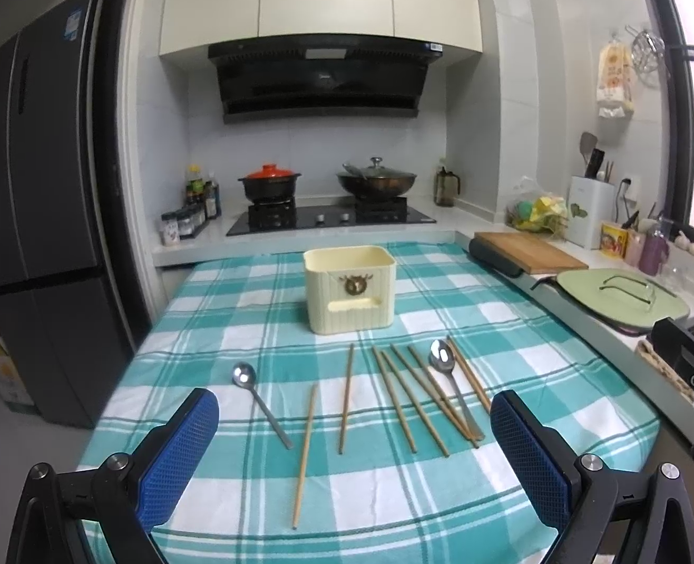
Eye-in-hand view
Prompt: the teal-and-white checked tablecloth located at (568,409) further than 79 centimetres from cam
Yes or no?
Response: No.

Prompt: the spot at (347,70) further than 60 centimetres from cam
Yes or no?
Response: Yes.

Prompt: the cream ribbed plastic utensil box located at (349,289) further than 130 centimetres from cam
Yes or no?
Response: No.

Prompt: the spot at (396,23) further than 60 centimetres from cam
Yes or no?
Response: Yes.

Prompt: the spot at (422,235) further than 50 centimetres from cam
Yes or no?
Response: Yes.

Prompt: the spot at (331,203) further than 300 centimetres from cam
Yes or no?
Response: No.

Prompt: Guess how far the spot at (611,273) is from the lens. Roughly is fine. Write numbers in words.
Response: Sixty-three centimetres.

